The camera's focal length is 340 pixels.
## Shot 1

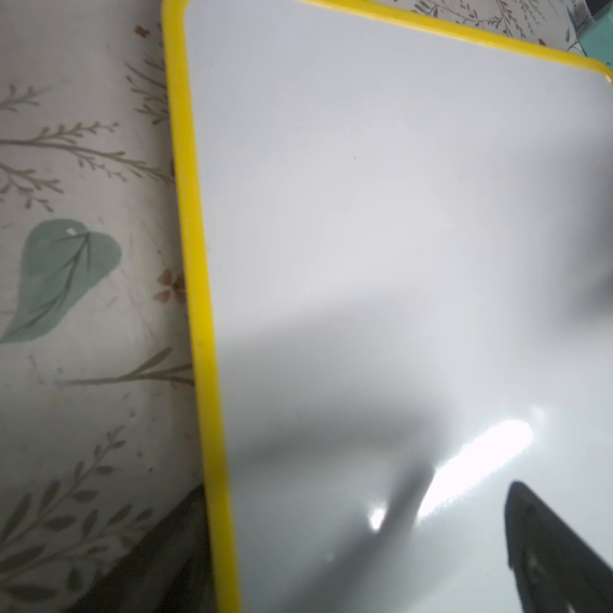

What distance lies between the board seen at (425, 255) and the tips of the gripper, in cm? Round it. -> About 8 cm.
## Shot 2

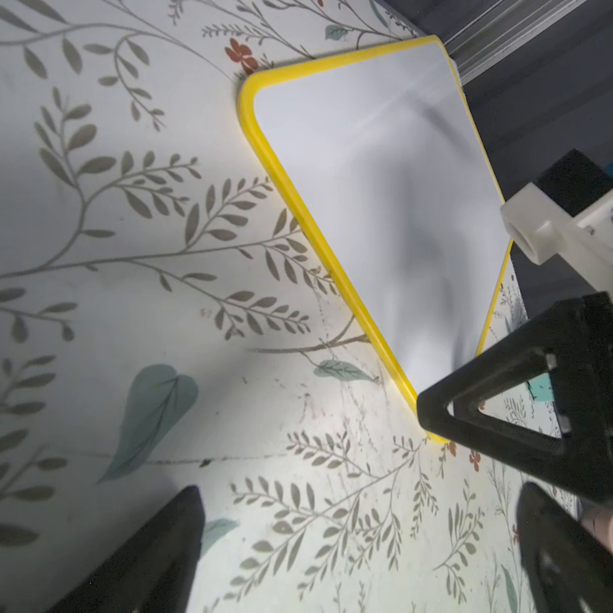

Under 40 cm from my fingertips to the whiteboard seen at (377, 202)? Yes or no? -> Yes.
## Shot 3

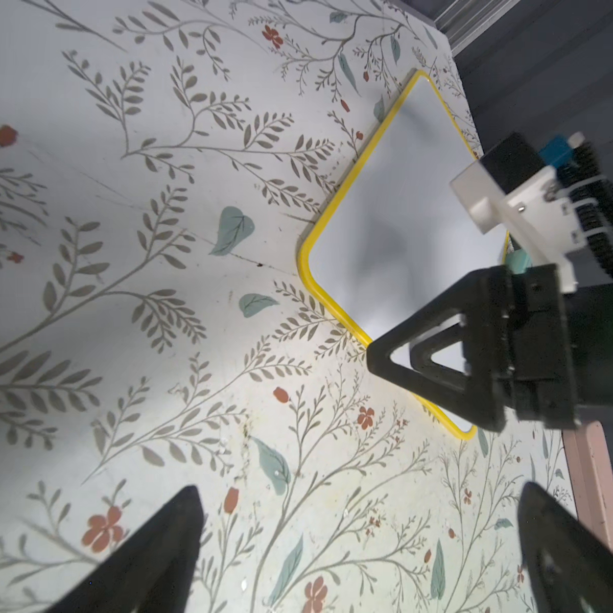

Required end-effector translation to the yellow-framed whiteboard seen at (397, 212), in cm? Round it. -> 3 cm to the right, then 2 cm up, then 23 cm forward.
